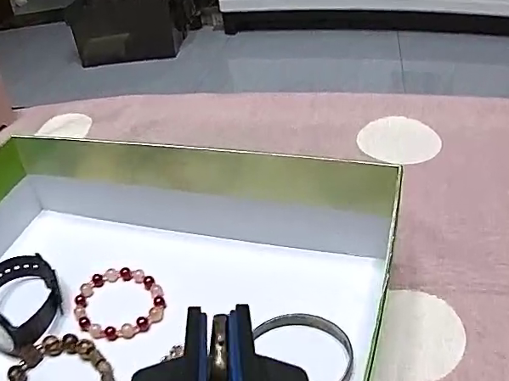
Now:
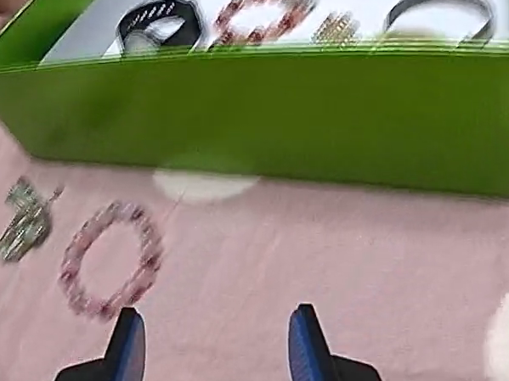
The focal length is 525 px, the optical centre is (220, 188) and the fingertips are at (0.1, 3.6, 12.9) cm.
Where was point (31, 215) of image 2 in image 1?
out of view
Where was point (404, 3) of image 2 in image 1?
[270, 324]
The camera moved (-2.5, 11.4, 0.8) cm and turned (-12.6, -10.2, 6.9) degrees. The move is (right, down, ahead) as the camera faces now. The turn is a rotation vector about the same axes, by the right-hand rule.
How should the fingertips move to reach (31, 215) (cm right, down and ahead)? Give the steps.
In image 1: out of view, so can't triangulate
Depth by eye: about 26.8 cm
Right of the camera: about -10.1 cm
Down from the camera: about 1.5 cm
From the fingertips = (right, down, depth) - fingertips = (-10.1, 1.5, 26.8) - (0.1, 3.6, 12.9) = (-10.2, -2.1, 13.9) cm
Between the fingers? no
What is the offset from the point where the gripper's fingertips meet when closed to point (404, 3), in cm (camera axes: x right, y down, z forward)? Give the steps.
In image 1: (270, 324)
Lens distortion: too large to triangulate
Depth by eye: about 27.7 cm
Right of the camera: about 10.6 cm
Down from the camera: about -10.7 cm
From the fingertips = (right, down, depth) - fingertips = (10.6, -10.7, 27.7) - (0.1, 3.6, 12.9) = (10.5, -14.3, 14.8) cm
Between the fingers? no
